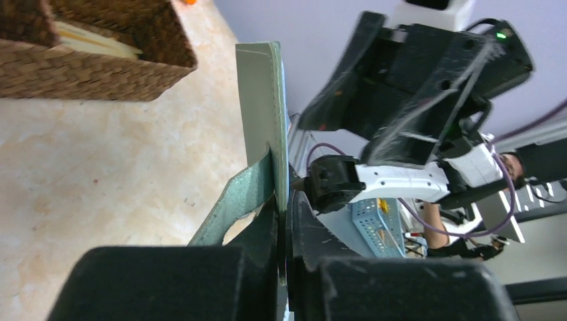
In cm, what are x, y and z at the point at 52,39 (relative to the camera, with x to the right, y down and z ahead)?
(-17.1, -8.8, 20.7)

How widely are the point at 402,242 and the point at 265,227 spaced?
0.889 metres

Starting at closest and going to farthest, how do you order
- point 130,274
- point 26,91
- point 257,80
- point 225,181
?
point 130,274 < point 257,80 < point 26,91 < point 225,181

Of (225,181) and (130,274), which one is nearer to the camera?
(130,274)

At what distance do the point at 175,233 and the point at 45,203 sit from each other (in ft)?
0.420

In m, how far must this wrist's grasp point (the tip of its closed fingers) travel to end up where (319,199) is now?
0.317

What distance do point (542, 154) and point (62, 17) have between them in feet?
3.440

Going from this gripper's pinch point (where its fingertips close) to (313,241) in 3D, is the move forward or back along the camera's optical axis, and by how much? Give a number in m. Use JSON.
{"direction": "back", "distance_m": 0.063}

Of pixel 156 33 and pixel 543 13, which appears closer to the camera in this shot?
pixel 156 33

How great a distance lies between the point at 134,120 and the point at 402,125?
0.294m

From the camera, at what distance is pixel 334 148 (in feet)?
2.580

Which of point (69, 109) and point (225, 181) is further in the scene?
point (225, 181)

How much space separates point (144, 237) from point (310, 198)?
266mm

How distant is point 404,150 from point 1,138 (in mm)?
315

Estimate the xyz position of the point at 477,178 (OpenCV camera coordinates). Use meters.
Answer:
(0.320, 0.030, 0.485)

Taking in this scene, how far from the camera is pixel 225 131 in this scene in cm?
48.0

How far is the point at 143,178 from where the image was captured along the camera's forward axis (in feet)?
1.047

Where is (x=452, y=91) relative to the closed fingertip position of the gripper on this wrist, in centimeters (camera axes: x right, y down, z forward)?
(11.8, -6.9, 5.7)

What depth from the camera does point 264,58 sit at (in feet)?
0.371

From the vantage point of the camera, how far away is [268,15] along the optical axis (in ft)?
2.122

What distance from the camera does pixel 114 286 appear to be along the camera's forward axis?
0.032m

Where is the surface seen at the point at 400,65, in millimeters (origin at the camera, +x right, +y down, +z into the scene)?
(90, -76, 231)

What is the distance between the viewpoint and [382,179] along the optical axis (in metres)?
0.486

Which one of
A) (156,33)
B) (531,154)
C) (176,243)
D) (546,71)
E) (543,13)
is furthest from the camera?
(531,154)

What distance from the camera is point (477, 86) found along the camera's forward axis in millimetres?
278

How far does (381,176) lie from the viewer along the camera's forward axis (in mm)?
488

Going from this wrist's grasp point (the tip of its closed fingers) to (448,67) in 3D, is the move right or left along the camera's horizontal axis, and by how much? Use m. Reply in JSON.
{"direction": "right", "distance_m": 0.112}
